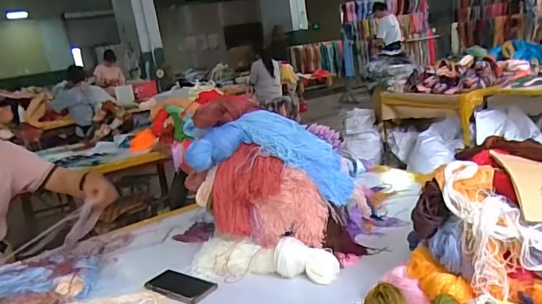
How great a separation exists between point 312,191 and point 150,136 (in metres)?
1.62

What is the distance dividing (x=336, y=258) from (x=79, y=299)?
21.63 inches

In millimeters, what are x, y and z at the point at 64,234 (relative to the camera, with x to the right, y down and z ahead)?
(-554, 222, 1199)

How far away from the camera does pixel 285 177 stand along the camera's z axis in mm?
1025

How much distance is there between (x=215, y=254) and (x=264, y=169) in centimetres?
22.4

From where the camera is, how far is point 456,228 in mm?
696

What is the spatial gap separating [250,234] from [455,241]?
0.48 metres

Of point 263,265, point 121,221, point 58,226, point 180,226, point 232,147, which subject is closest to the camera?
point 263,265

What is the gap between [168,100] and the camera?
9.357 ft

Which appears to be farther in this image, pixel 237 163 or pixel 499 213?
pixel 237 163

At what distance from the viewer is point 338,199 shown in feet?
3.50

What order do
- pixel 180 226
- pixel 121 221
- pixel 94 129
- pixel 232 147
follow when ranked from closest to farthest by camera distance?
pixel 232 147
pixel 180 226
pixel 121 221
pixel 94 129

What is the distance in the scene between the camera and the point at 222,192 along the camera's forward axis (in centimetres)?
104.2

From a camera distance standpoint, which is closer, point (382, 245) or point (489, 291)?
point (489, 291)

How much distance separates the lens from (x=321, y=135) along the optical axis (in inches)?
58.19

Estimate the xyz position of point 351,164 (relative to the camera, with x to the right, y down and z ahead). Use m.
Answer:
(0.276, 0.044, 1.521)

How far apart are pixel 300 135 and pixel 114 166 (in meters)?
1.42

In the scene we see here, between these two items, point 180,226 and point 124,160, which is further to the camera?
point 124,160

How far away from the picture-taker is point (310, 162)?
3.577 feet

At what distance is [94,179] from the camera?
124.5 centimetres

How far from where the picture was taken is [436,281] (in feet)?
2.37

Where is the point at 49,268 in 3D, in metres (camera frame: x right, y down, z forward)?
(-0.522, 0.275, 1.051)

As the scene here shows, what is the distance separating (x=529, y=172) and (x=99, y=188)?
0.98 meters
